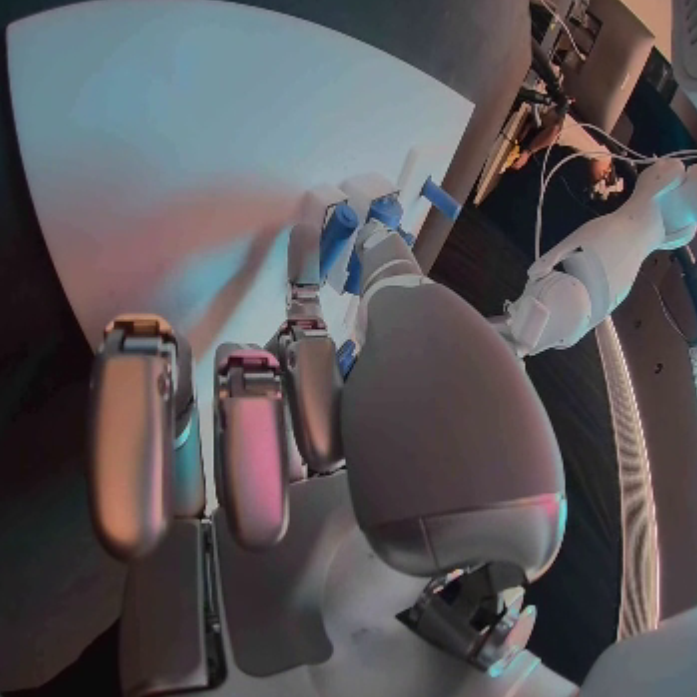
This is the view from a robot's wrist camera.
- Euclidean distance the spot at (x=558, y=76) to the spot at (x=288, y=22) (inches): 33
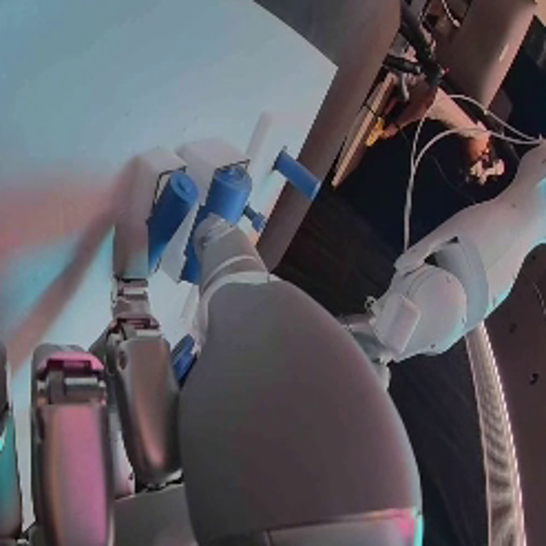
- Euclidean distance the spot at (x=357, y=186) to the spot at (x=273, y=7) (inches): 100
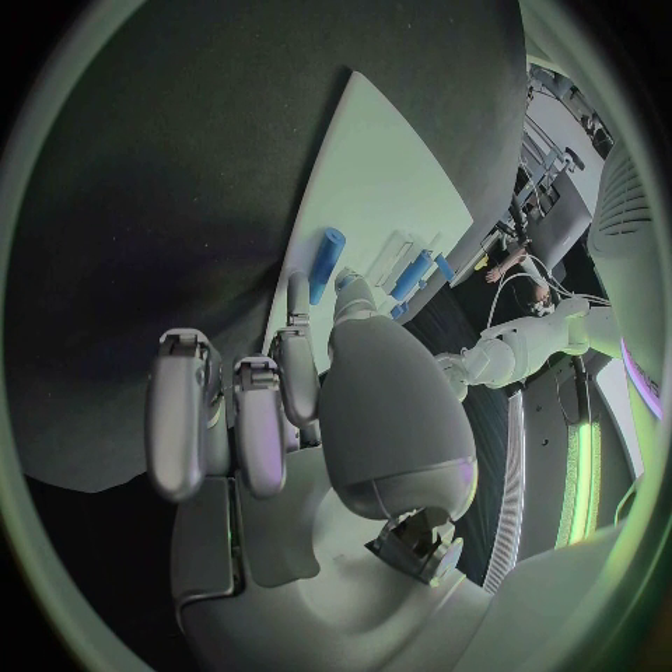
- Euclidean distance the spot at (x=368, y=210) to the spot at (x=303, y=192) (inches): 2
